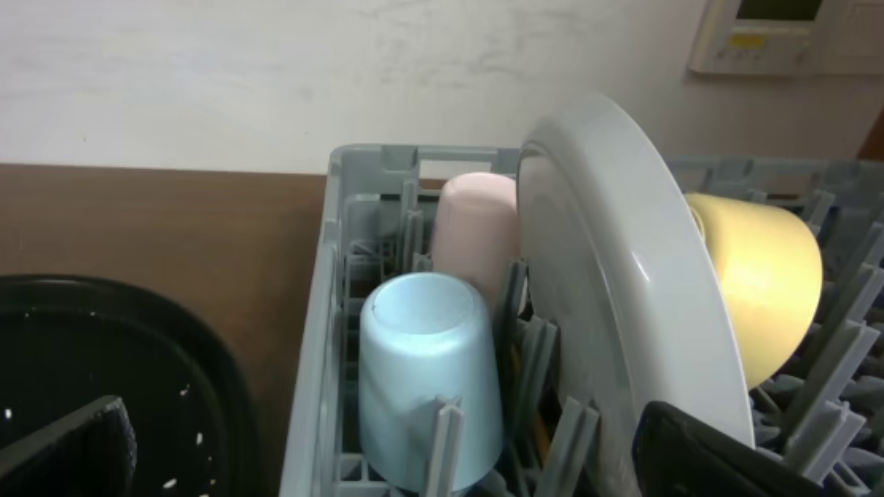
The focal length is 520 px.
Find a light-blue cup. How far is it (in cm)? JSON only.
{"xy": [424, 322], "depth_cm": 21.6}
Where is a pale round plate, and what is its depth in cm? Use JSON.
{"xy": [623, 279], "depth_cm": 14.2}
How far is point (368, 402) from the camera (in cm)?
23.7
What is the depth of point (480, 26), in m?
0.55
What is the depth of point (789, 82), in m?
0.57
